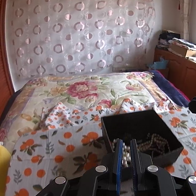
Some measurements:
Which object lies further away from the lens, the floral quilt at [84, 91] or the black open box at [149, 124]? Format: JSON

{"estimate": "floral quilt"}

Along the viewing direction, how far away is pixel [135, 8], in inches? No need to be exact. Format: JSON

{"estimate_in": 65}

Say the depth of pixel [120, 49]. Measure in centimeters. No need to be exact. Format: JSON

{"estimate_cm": 199}

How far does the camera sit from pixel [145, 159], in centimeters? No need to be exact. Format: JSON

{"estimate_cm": 8}

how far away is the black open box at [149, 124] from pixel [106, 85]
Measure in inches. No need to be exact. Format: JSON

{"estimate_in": 35}

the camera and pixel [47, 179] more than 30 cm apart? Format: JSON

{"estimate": false}

